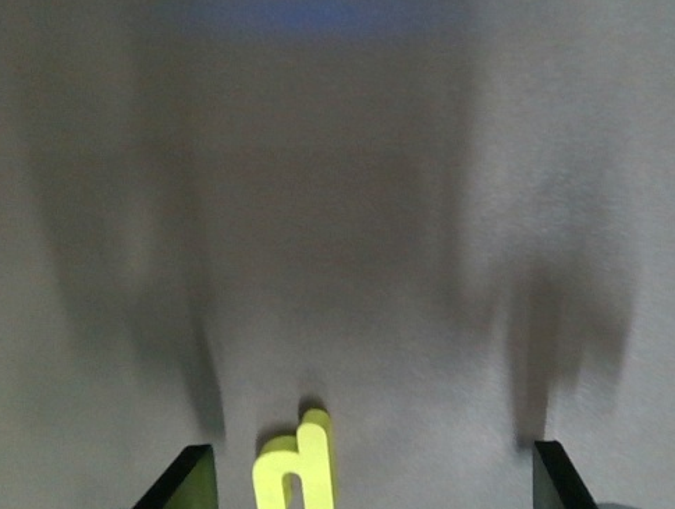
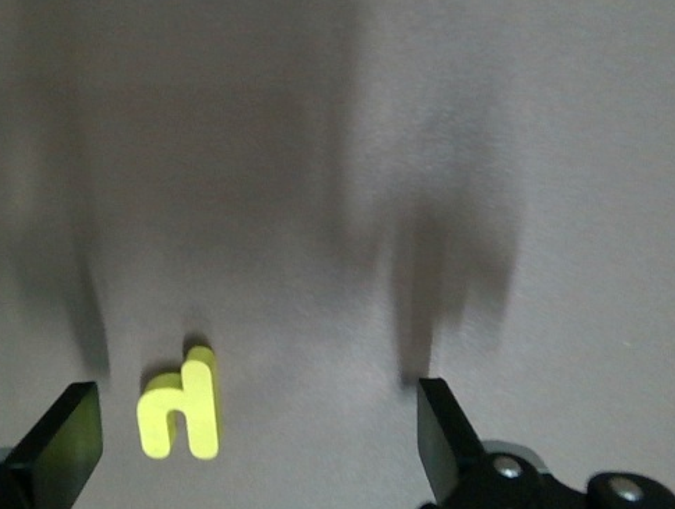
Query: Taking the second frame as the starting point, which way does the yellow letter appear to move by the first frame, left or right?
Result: right
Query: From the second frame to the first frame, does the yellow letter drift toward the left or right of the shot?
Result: right
